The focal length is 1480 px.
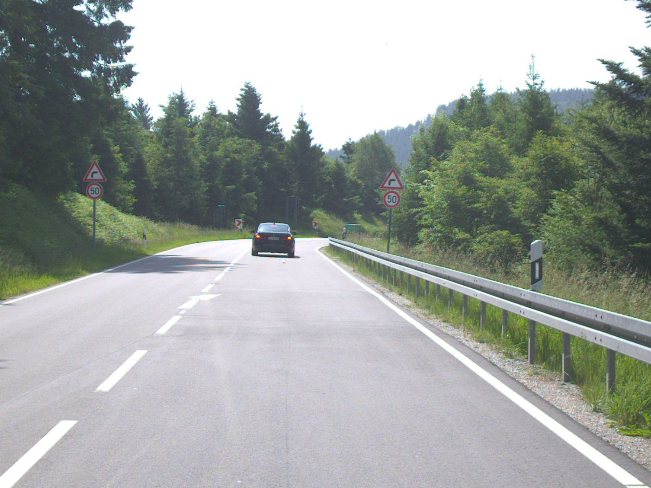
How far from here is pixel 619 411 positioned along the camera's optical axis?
11.9m

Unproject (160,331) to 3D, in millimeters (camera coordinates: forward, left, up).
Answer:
(19594, 2189, -1150)

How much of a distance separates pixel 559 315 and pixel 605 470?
20.6ft

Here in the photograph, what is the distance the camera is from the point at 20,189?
52663mm

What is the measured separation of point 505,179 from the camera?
56.5 metres

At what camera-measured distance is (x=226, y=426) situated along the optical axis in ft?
35.8

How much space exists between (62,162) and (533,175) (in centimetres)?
2022

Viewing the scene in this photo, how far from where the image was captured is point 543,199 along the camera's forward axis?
5508 cm

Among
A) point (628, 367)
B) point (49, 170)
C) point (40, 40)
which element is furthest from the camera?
point (49, 170)

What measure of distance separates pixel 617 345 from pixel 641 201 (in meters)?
23.3

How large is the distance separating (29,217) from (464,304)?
27.7 meters

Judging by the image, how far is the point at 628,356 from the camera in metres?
12.5

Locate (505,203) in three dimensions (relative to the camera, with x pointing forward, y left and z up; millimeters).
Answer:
(56484, -6843, 1510)

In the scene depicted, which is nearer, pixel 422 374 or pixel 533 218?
pixel 422 374

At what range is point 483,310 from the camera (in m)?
22.4

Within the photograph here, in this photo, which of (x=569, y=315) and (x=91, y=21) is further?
(x=91, y=21)

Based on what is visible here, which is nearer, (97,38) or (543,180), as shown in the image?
(543,180)

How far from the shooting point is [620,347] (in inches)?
483

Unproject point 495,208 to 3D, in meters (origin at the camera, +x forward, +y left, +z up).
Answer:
(58.61, -6.70, 1.38)

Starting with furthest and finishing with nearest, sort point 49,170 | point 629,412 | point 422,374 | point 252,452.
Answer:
1. point 49,170
2. point 422,374
3. point 629,412
4. point 252,452

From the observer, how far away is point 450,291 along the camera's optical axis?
26498 millimetres

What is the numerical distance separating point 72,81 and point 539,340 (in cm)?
4758

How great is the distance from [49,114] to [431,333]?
4814cm
